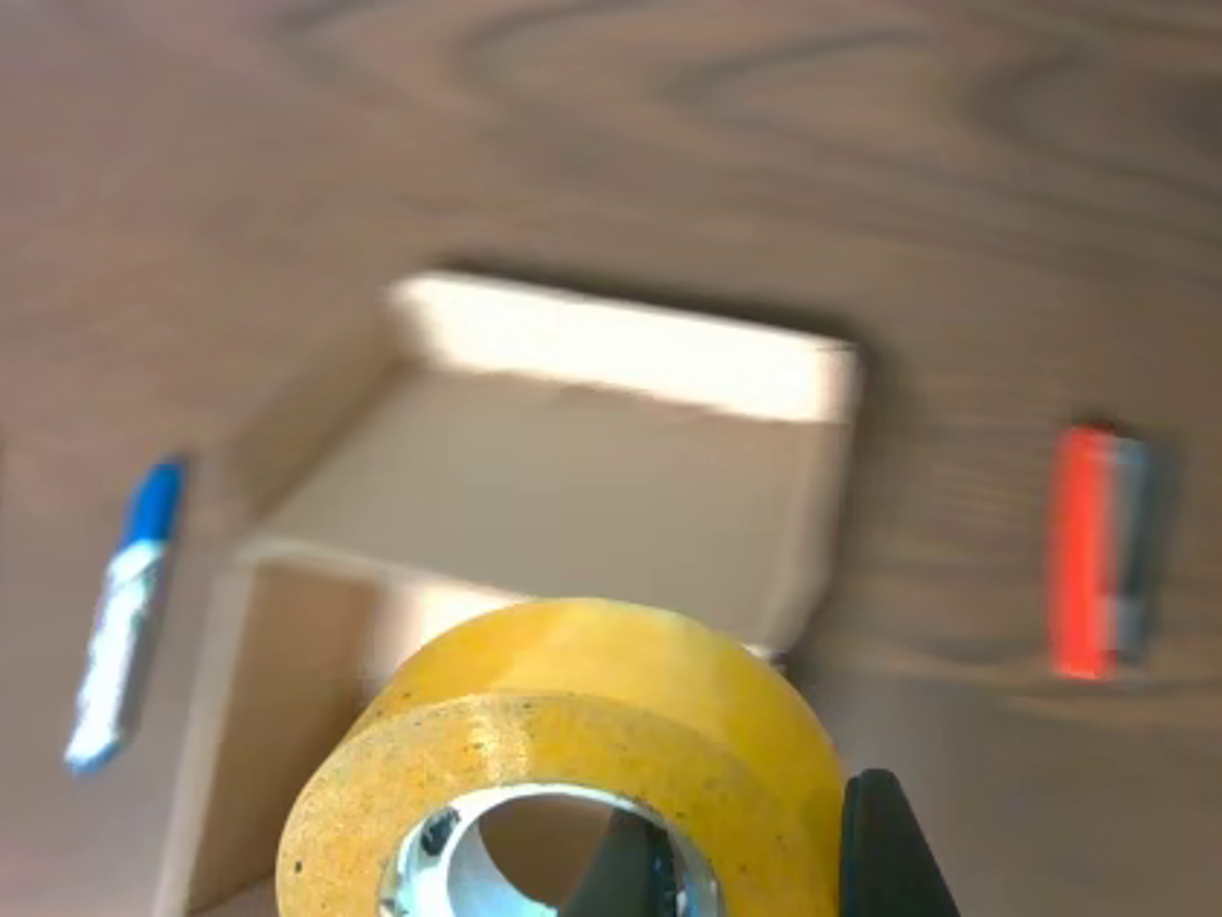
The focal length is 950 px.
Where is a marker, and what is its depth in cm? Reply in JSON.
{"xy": [137, 567], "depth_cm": 43.8}
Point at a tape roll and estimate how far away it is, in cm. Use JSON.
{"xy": [581, 695], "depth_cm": 8.4}
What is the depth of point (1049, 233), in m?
0.411
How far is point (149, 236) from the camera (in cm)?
45.3
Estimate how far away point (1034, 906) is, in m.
0.395
